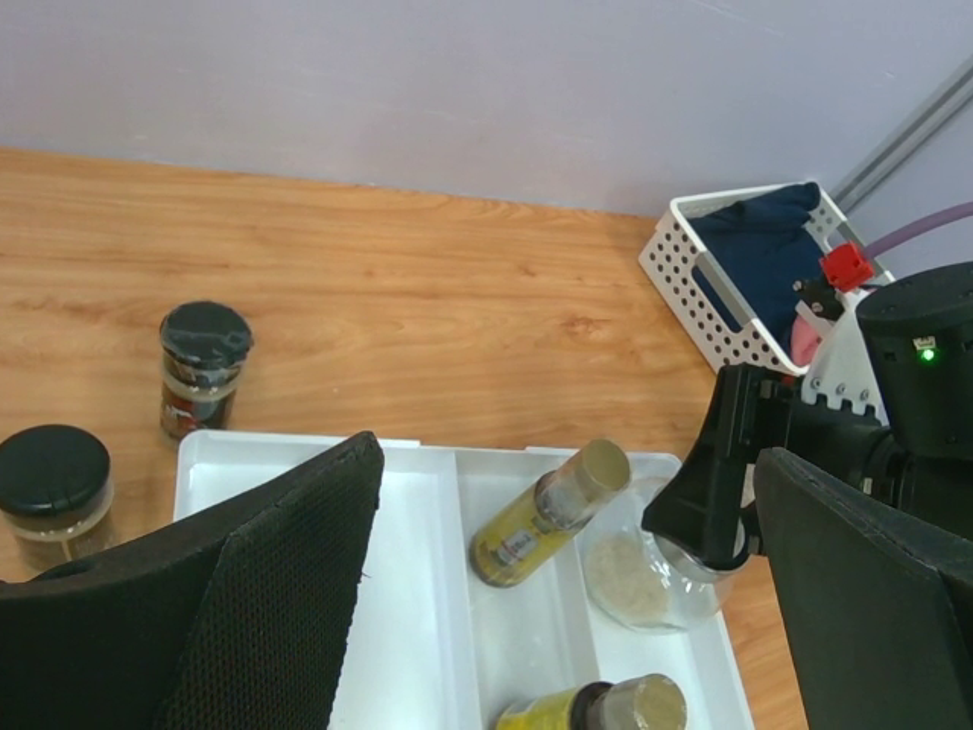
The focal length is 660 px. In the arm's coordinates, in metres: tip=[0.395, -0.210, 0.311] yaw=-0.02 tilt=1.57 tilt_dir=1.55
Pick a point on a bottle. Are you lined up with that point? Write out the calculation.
Bottle: pixel (551, 510)
Where the gripper would land if lowered vertically: (335, 713)
Gap right in the picture ≈ 0.073 m
Gap up in the picture ≈ 0.086 m
Picture right, in the arm's axes = (cos(yaw), sin(yaw)) = (cos(-0.02), sin(-0.02)) = (1.000, -0.020)
Picture up, in the arm's axes = (-sin(yaw), cos(yaw)) = (0.020, 1.000)
Move = gap right · picture right + gap up · picture up = 0.073 · (1.000, -0.020) + 0.086 · (0.020, 1.000) = (0.075, 0.085) m
New position = tip + move = (0.395, -0.210) + (0.075, 0.085) = (0.470, -0.125) m
Distance to move = √(0.075² + 0.085²) = 0.113 m
Lined up (within 0.02 m)? 0.113 ≥ 0.02, so no
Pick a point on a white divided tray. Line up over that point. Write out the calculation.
White divided tray: pixel (465, 647)
Where the gripper would land if lowered vertically: (335, 713)
Gap right in the picture ≈ 0.066 m
Gap up in the picture ≈ 0.041 m
Picture right, in the arm's axes = (cos(yaw), sin(yaw)) = (cos(-0.02), sin(-0.02)) = (1.000, -0.020)
Picture up, in the arm's axes = (-sin(yaw), cos(yaw)) = (0.020, 1.000)
Move = gap right · picture right + gap up · picture up = 0.066 · (1.000, -0.020) + 0.041 · (0.020, 1.000) = (0.067, 0.040) m
New position = tip + move = (0.395, -0.210) + (0.067, 0.040) = (0.462, -0.170) m
Distance to move = √(0.067² + 0.040²) = 0.078 m
Lined up already (within 0.02 m)? 0.078 ≥ 0.02, so no
